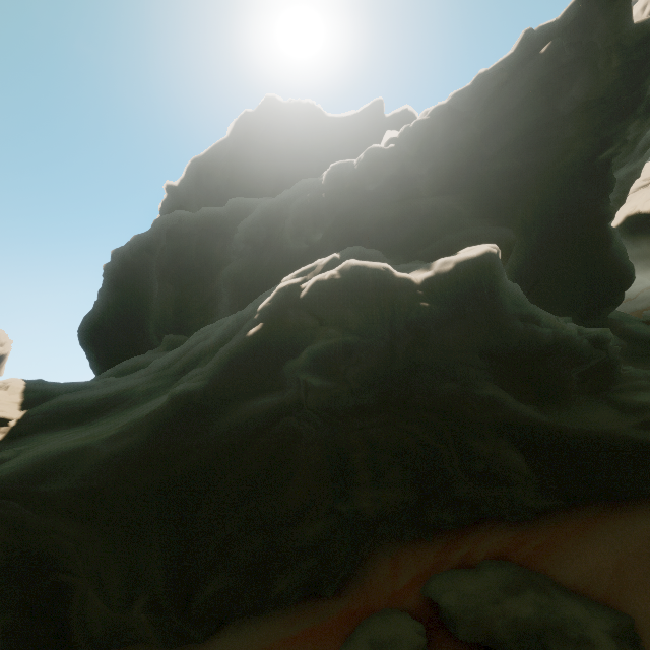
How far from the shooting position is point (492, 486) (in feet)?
28.6

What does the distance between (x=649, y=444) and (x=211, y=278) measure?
26.5 m

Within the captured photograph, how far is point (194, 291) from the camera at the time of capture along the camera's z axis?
86.6 feet

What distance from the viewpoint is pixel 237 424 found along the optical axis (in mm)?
8773

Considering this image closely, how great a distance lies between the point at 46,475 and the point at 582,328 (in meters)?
15.4

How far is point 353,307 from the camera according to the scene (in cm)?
1002

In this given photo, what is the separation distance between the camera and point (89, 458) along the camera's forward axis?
829 centimetres

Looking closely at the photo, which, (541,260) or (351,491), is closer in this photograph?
(351,491)

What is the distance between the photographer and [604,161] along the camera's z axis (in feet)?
51.3

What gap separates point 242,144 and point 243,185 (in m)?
5.97

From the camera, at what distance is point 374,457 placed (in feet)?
30.2

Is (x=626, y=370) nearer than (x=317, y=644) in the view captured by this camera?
No

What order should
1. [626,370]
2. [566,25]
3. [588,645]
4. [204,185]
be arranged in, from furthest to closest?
[204,185], [566,25], [626,370], [588,645]

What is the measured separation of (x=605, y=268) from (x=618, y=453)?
9.76 meters

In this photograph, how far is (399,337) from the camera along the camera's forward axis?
8.85 meters

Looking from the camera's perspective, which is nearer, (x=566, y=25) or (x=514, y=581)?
(x=514, y=581)

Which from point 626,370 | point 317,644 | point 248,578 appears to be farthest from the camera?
point 626,370

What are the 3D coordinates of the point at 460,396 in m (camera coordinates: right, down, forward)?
(3.28, 1.73, 7.86)

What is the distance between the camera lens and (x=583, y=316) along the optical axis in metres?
14.2

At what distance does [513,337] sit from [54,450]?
41.4ft

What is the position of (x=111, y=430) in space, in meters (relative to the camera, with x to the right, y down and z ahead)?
(-6.08, 2.99, 9.25)

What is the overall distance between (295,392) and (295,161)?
142ft

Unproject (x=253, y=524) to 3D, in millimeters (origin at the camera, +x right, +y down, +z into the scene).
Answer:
(-1936, 5397, 8789)
